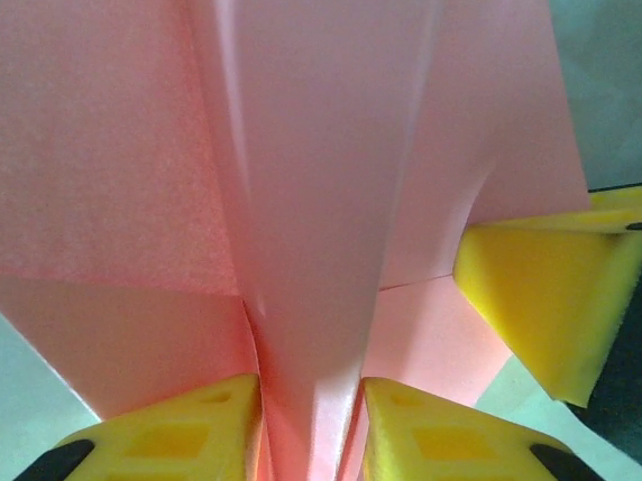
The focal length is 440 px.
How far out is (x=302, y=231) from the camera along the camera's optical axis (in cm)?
10.7

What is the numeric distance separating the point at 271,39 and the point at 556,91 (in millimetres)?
76

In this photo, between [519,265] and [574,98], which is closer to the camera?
[519,265]

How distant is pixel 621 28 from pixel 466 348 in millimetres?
95

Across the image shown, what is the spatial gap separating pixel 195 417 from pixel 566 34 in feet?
0.410

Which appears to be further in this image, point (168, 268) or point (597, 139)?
point (597, 139)

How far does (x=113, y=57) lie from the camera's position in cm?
8.7

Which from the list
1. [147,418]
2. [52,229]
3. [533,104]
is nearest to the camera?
[147,418]

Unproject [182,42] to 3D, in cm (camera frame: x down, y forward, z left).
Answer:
(-4.1, 9.0, 2.9)

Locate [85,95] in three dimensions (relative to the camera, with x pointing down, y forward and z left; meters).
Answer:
(-0.029, 0.087, 0.048)

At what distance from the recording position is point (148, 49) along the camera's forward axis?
3.48 inches

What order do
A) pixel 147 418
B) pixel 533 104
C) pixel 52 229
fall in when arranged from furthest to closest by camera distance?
1. pixel 533 104
2. pixel 52 229
3. pixel 147 418

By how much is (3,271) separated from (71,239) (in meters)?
0.015

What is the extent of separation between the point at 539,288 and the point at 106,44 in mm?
97

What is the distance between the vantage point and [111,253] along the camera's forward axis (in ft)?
0.309

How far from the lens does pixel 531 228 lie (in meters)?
0.089

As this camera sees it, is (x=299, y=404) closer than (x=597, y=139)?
Yes

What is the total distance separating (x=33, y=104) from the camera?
0.278 feet

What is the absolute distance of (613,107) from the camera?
0.403ft

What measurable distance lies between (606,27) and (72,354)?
0.156 metres

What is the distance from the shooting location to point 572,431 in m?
0.144

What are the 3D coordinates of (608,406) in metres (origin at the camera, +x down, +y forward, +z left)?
(0.028, 0.074, -0.048)

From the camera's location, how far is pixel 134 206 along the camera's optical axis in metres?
0.094
